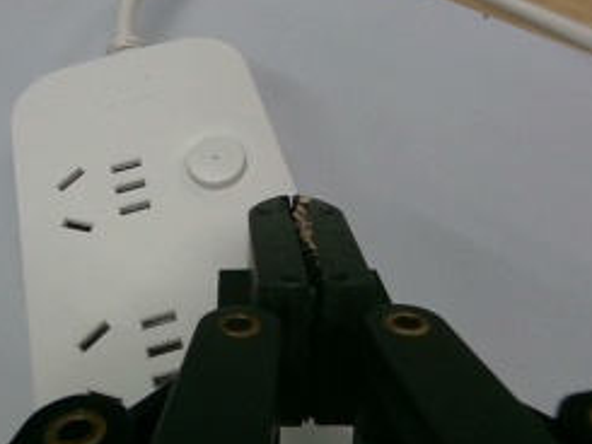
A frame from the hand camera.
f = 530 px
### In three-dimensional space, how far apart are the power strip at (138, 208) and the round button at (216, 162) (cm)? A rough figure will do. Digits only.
2

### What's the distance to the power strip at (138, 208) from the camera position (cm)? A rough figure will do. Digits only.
13

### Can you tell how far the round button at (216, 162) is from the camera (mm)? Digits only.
129

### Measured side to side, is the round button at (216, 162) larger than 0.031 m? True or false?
False

